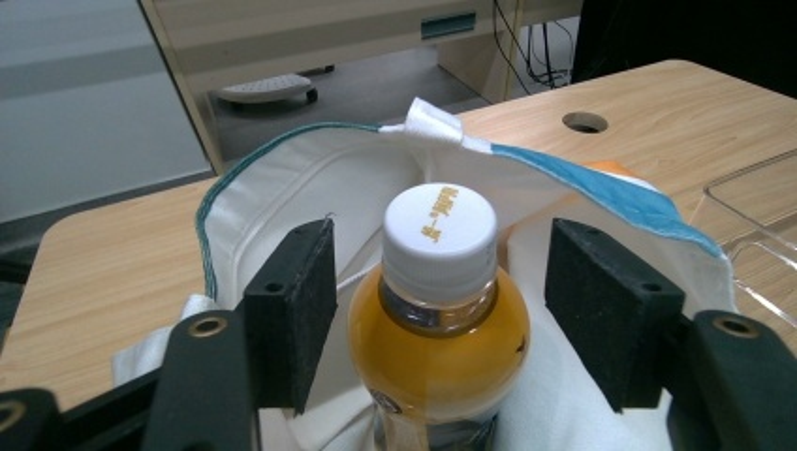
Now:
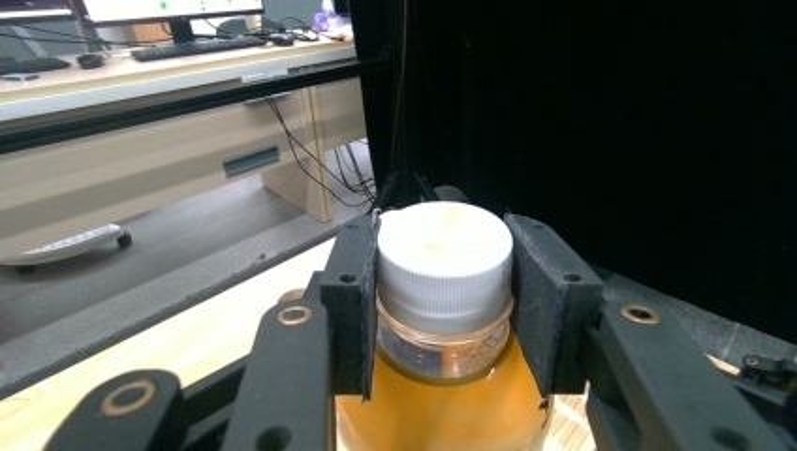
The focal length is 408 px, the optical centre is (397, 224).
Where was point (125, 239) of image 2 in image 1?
[312, 94]
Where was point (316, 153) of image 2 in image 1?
[513, 27]
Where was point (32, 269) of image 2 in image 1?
[242, 108]
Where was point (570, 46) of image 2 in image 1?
out of view
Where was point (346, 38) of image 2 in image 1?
out of view
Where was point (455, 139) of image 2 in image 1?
[691, 26]
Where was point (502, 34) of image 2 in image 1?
out of view
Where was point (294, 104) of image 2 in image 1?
out of view
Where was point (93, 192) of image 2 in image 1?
[308, 33]
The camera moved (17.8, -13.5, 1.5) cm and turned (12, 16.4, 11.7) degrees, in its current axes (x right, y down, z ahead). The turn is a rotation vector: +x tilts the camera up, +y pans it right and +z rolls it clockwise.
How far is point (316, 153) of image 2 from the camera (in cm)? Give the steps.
Same point in image 1: (513, 27)
Lens distortion: small
With the camera's turn undone = (513, 27) rotated by (-12, -16.4, -11.7) degrees = (360, 122)
Parallax in x = 360 - 316 = 44 px
Pixels from centre = 360 - 397 = -37 px
Depth = (focal length · move right - pixels from centre · move ahead) / parallax = (408 · 17.8 - (-37) · 1.5) / 44 = (7262.4 - (-55.5)) / 44 = 7317.9 / 44 = 166.3 cm
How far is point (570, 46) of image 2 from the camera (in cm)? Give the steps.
Same point in image 1: out of view, so can't triangulate
Estimated depth ≈ 114.1 cm
